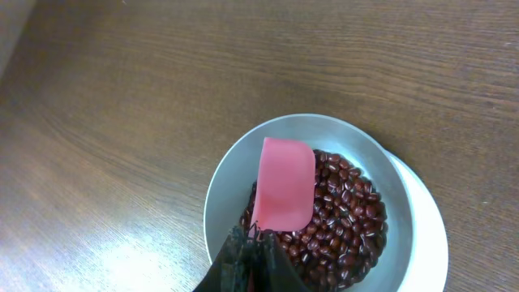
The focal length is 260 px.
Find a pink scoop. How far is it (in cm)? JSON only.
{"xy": [284, 203], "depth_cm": 10.8}
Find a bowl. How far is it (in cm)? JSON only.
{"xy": [325, 132], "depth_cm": 16.5}
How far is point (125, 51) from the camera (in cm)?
41.6
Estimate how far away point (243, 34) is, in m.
0.313
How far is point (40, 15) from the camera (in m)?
0.611
